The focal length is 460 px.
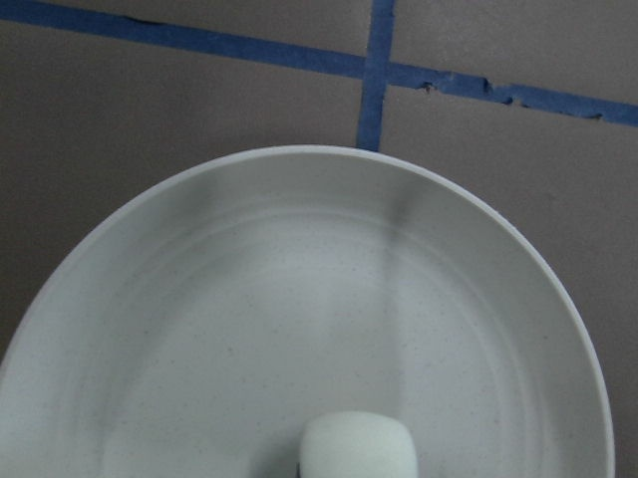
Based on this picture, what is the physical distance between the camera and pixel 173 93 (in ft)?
0.60

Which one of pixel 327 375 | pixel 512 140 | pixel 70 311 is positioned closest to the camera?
pixel 70 311

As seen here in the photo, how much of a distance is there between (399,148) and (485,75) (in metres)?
0.05

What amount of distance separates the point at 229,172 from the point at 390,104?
0.252 ft

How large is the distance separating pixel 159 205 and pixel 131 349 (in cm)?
5.3

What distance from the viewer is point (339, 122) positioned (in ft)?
0.62

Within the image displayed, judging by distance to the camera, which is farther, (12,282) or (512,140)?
(512,140)

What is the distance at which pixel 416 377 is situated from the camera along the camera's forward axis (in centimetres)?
17.5

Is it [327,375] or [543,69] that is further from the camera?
[543,69]

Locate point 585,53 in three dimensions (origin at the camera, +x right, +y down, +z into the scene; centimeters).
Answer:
(11.7, -8.3, 20.2)

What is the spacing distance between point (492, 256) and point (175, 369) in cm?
12.2

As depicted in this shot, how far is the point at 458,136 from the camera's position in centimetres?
19.2

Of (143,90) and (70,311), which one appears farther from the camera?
(143,90)

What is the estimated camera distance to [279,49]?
189 millimetres

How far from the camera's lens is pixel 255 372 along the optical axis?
0.17m

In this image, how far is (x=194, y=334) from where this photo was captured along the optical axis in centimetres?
17.0

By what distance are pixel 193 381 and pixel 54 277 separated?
5.9 cm

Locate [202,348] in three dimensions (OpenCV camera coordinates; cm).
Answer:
(-4.3, 3.9, 16.9)

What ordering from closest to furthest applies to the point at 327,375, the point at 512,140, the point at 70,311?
the point at 70,311 → the point at 327,375 → the point at 512,140

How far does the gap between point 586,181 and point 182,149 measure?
0.17 meters

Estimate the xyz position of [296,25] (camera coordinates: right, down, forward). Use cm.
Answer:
(-0.9, -8.9, 19.1)

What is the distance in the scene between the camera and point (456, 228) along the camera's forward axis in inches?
6.70

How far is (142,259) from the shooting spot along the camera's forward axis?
16.0 cm
